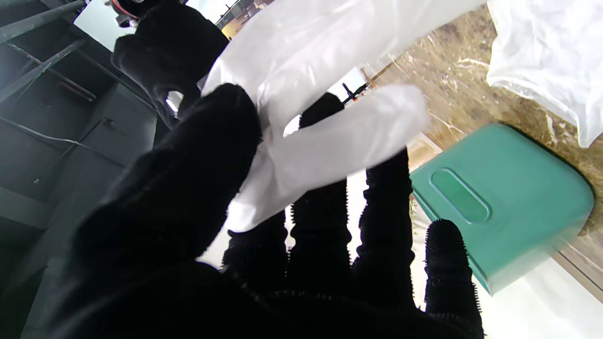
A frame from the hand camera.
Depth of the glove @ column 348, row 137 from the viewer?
Approximately 0.101 metres.

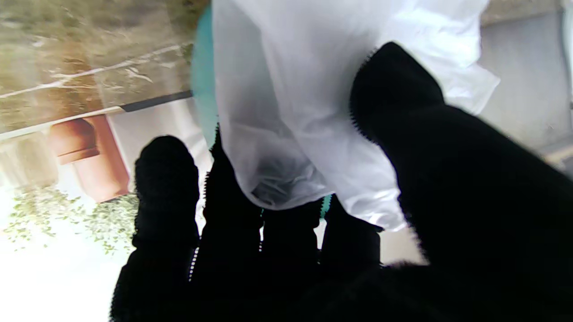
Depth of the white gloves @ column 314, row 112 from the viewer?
Approximately 0.090 metres.

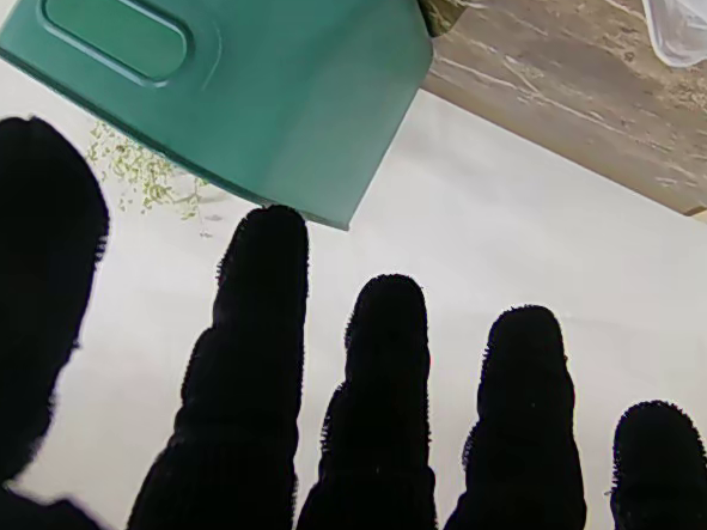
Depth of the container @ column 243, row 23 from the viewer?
Approximately 0.273 metres.

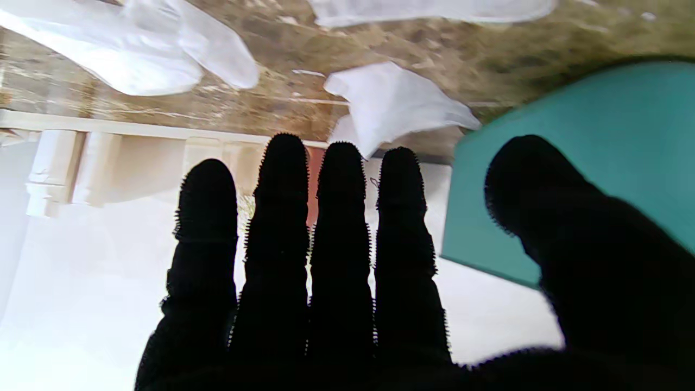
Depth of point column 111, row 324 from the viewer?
Approximately 0.550 metres.

